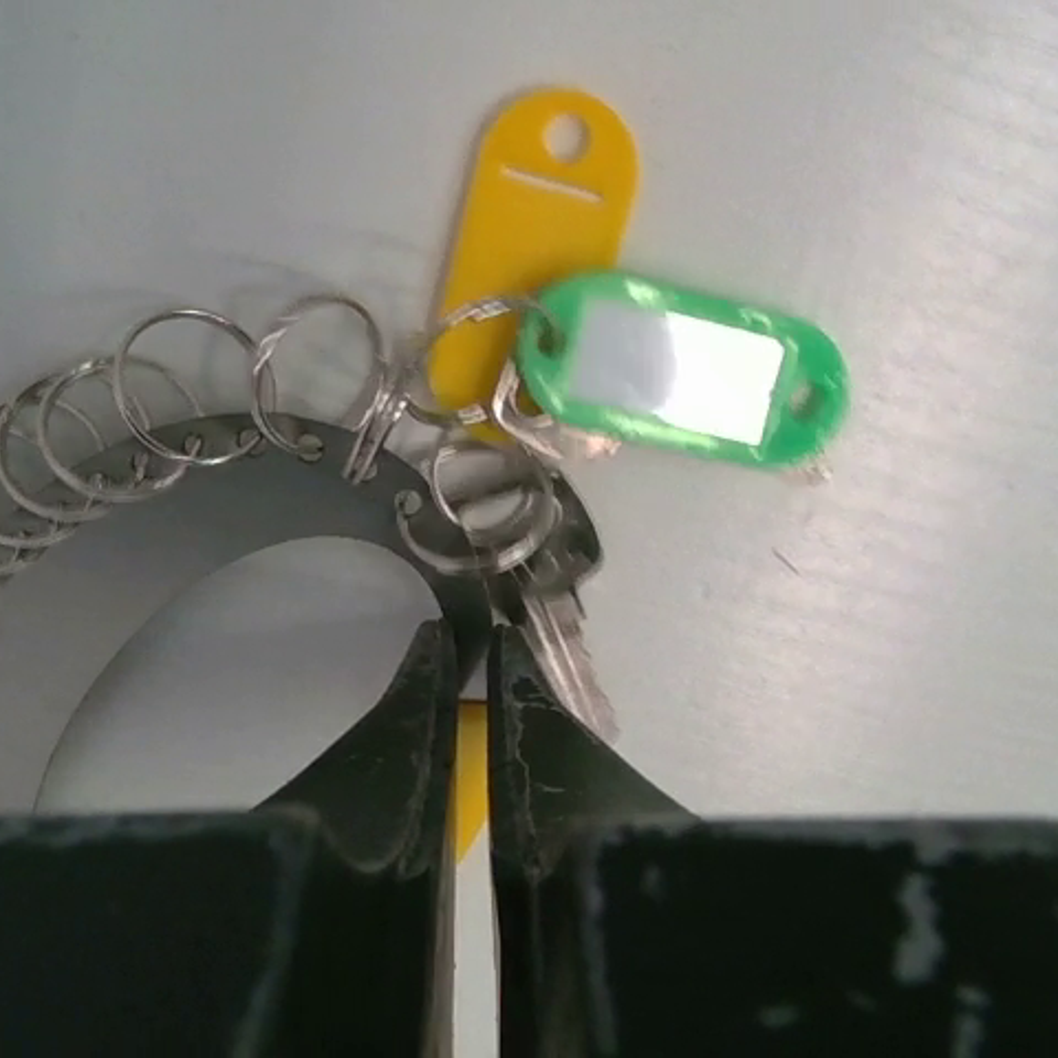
- Report the depth value at the green key at (677, 369).
- about 0.135 metres
- Length of the green key at (677, 369) (longest side)?
- about 0.049 metres
- Please work out how wide the green key at (677, 369) is.
- about 0.022 metres
